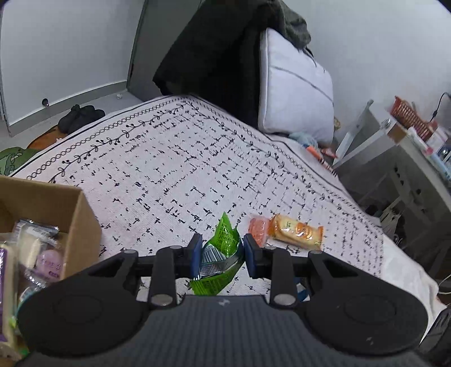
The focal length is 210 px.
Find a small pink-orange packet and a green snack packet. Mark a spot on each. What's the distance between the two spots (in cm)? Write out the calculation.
Small pink-orange packet: at (259, 229), depth ≈ 29.2 cm
Green snack packet: at (221, 255), depth ≈ 13.4 cm
Difference across the image ≈ 5.3 cm
Depth difference = 29.2 - 13.4 = 15.8 cm
Straight-line distance = √(difference across the image² + depth difference²) = √(5.3² + 15.8²) = 16.7 cm
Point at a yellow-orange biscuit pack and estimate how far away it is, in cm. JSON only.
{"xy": [296, 231], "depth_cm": 30.2}
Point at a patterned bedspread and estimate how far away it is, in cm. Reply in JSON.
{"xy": [180, 158], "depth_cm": 34.9}
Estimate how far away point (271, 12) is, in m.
0.356
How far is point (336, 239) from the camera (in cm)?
34.2
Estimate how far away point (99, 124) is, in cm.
33.1
